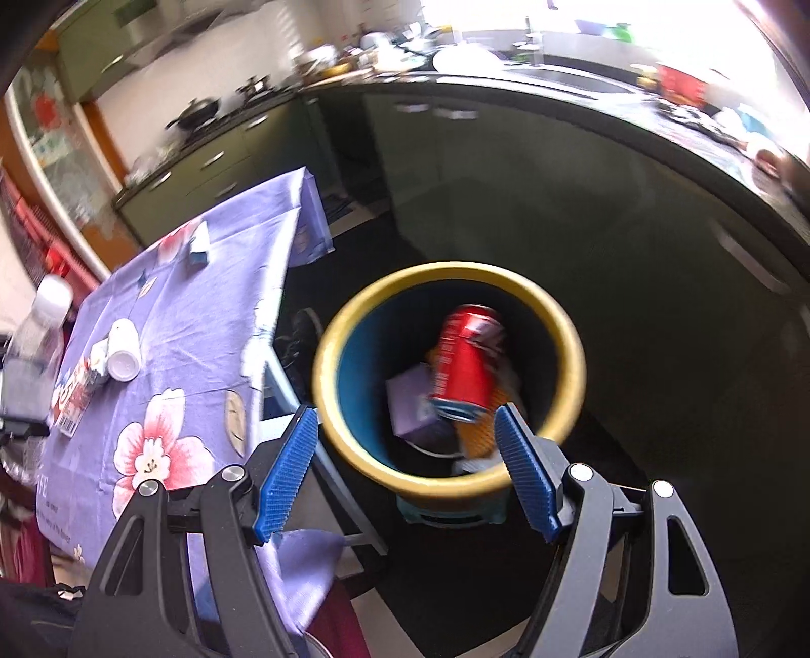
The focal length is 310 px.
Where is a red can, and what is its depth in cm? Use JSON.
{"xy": [471, 339], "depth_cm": 30.2}
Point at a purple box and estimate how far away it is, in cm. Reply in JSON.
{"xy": [417, 423], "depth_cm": 33.6}
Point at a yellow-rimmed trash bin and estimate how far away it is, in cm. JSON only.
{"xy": [386, 330], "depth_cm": 35.1}
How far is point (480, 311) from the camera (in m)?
0.319
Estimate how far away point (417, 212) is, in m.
1.054
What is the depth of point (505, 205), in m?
0.618
